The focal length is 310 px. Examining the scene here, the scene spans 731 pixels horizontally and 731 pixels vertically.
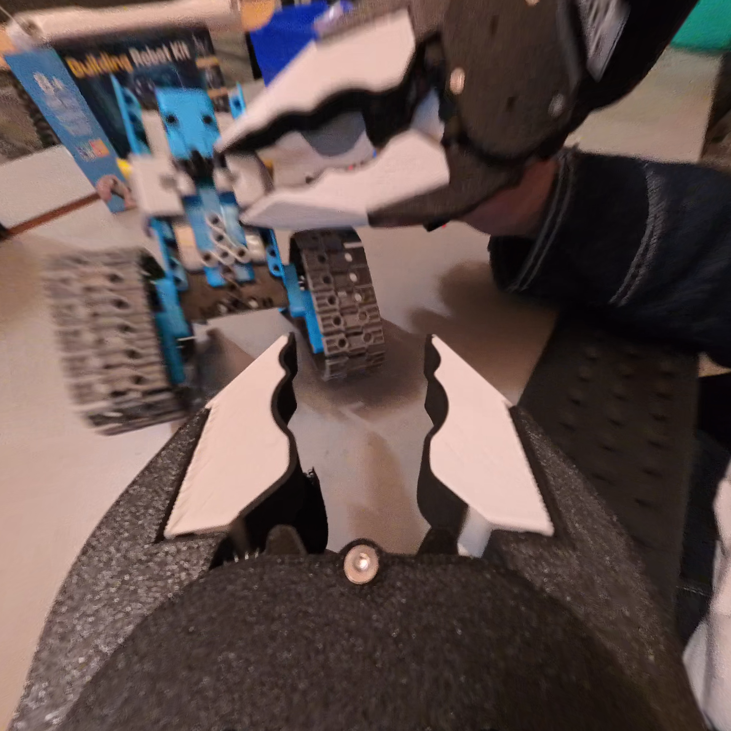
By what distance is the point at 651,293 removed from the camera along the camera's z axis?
0.693 ft

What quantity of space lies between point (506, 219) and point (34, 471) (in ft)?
1.111

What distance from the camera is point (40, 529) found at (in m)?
0.173

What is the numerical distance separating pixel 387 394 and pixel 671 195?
219 millimetres

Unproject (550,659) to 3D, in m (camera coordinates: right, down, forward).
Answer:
(0.025, 0.040, 0.042)

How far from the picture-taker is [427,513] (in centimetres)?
7.8

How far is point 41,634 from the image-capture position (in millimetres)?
148

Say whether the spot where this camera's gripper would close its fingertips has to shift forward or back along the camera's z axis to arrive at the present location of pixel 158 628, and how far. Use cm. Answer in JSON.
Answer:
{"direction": "back", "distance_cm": 10.8}

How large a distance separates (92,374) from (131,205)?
33.0 cm

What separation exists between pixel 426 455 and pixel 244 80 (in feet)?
11.696

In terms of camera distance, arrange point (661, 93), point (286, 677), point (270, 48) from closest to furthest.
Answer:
point (286, 677)
point (270, 48)
point (661, 93)

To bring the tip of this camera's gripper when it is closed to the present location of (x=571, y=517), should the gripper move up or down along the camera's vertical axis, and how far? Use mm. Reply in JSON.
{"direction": "down", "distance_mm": 46}

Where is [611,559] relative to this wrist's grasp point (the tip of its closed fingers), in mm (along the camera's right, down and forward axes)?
(45, 50, -97)

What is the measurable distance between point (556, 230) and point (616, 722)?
0.232 m

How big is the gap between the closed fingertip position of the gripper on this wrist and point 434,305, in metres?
0.147

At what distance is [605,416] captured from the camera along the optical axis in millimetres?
199

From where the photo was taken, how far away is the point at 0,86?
2314 mm

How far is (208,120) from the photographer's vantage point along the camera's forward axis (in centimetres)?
15.2

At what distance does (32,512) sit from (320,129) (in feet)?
0.869

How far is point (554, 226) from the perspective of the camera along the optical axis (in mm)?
201

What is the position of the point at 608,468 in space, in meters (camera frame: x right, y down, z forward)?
(0.143, 0.060, 0.180)

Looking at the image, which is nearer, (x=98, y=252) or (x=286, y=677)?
(x=286, y=677)

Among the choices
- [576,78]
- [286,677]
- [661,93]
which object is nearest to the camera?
[286,677]

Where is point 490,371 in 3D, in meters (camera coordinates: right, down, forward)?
(0.098, 0.005, 0.240)

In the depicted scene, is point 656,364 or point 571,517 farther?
point 656,364

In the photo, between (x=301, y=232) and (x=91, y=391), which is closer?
(x=91, y=391)

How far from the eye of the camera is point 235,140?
14.0 cm
